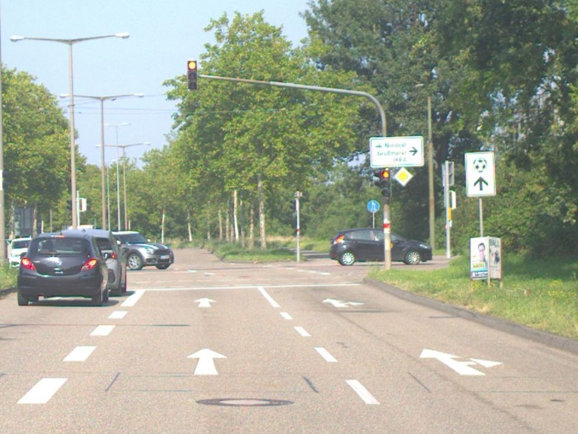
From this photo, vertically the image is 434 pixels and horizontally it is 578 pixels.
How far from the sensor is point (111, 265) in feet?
135

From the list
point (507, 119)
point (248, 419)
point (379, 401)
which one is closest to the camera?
point (248, 419)

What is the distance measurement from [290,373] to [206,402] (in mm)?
3806

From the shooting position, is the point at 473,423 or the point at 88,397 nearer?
the point at 473,423

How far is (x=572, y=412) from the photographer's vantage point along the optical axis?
57.9ft

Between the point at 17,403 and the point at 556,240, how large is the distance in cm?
4056

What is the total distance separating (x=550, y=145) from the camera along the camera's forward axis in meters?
44.3

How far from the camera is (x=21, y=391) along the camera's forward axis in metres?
19.3

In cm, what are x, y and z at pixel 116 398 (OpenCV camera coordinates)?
(-155, 162, 1872)

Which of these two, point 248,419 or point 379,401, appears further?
point 379,401

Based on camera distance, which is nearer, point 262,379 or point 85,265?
point 262,379

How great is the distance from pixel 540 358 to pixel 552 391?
518 cm

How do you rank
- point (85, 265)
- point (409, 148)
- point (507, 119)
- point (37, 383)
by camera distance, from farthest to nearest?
point (409, 148)
point (507, 119)
point (85, 265)
point (37, 383)

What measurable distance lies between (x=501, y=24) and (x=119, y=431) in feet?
106

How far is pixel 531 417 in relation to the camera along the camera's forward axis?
16.9 m

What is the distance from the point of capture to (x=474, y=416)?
17.1 metres

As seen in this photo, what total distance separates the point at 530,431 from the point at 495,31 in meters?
31.4

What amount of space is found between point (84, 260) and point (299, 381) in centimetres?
2065

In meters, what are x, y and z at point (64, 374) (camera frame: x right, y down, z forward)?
(-2.29, 1.61, 21.25)

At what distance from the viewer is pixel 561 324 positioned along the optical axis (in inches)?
1155

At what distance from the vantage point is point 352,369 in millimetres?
22702

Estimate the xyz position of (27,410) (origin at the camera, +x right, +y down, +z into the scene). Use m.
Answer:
(-2.19, 1.61, 17.32)

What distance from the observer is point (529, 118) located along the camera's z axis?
4689cm
